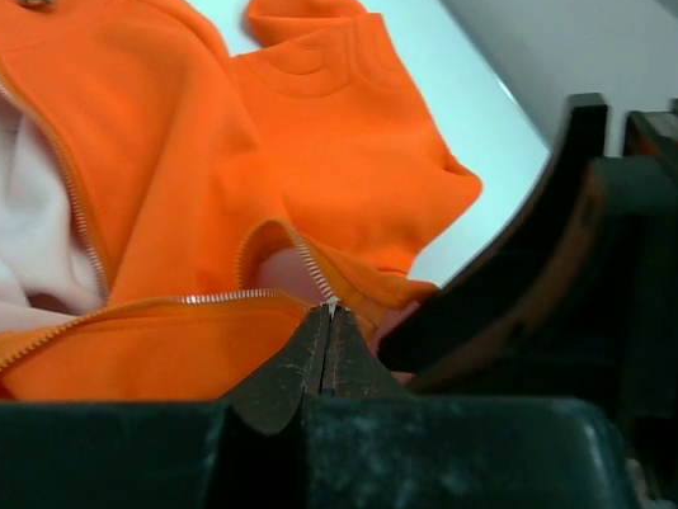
**Question:** Estimate depth: the point at (x=391, y=221). A rough figure will do.
**Answer:** The camera is 353 mm from the point at (x=391, y=221).

**Question:** what is distance of the point at (x=497, y=13) to the camera
A rough figure will do.
**Answer:** Somewhere near 616 mm.

**Question:** The point at (x=453, y=279) and the point at (x=125, y=137): which one is nearer to the camera?
**Answer:** The closer one is the point at (x=453, y=279).

**Question:** I wonder if the point at (x=565, y=85) is further away from the camera than the point at (x=420, y=239). Yes or no?
**Answer:** yes

**Question:** Depth reading at the point at (x=328, y=121)? A rough figure will do.
**Answer:** The camera is 414 mm from the point at (x=328, y=121).

